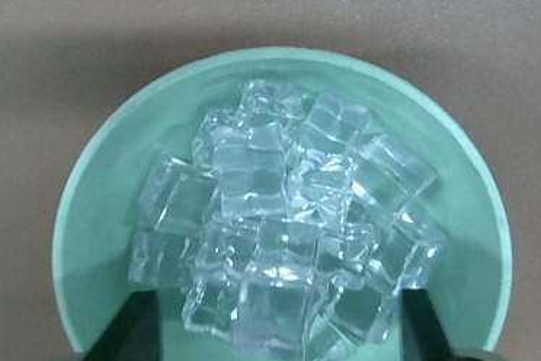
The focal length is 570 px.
If this photo were printed across a two-page spread, which page would the ice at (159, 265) be on, left or right? Answer: Left
Which way should the gripper drift, left or right, to steer clear of the ice? Answer: Right
